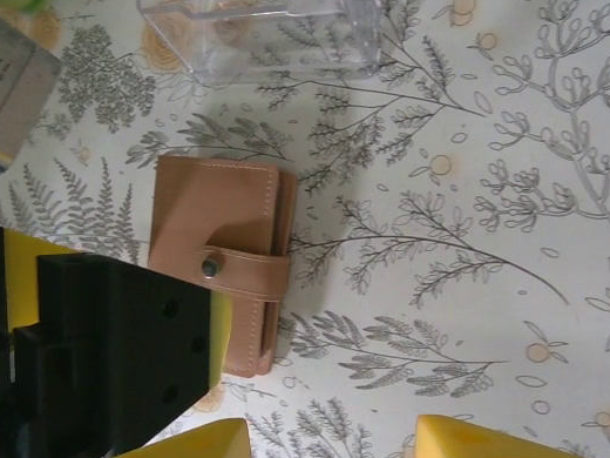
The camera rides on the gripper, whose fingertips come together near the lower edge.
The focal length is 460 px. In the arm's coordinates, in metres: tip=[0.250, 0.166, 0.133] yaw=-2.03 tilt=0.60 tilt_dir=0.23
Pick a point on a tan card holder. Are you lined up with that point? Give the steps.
Tan card holder: pixel (223, 211)
Going straight down, the gripper lands at: (438, 346)
Error right in the picture ~ -0.097 m
Error up in the picture ~ 0.063 m
Picture right, in the arm's axes = (cos(yaw), sin(yaw)) = (cos(-2.03), sin(-2.03)) = (-0.443, -0.896)
Picture up, in the arm's axes = (-sin(yaw), cos(yaw)) = (0.896, -0.443)
Move = error right * picture right + error up * picture up = -0.097 * (-0.443, -0.896) + 0.063 * (0.896, -0.443) = (0.099, 0.059) m
Goal = tip + move = (0.250, 0.166) + (0.099, 0.059) = (0.349, 0.225) m
Length of the move = sqrt(0.099**2 + 0.059**2) = 0.115 m
Lined up (within 0.02 m)? 0.115 >= 0.02, so no
